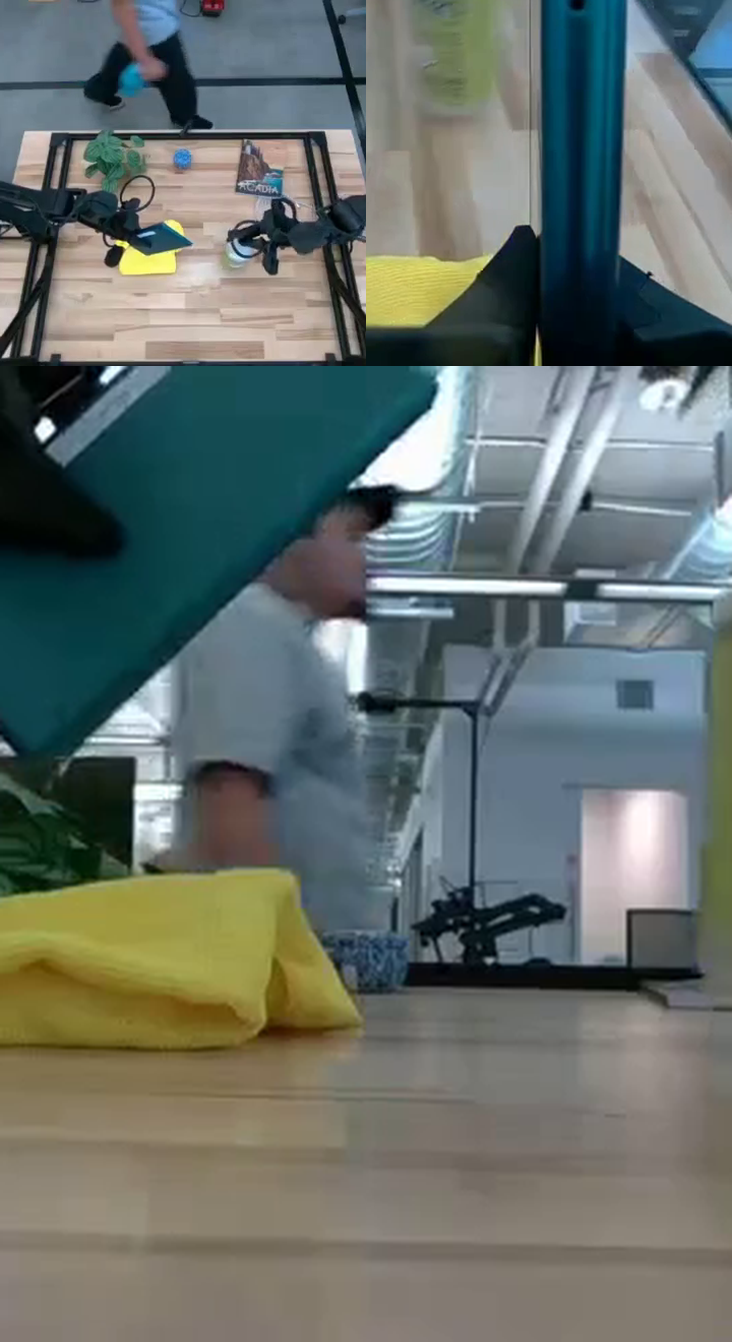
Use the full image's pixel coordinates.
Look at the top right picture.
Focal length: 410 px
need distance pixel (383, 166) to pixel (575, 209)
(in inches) about 11.3 inches
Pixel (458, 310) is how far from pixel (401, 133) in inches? about 12.0 inches
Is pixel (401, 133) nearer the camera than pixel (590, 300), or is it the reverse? pixel (590, 300)
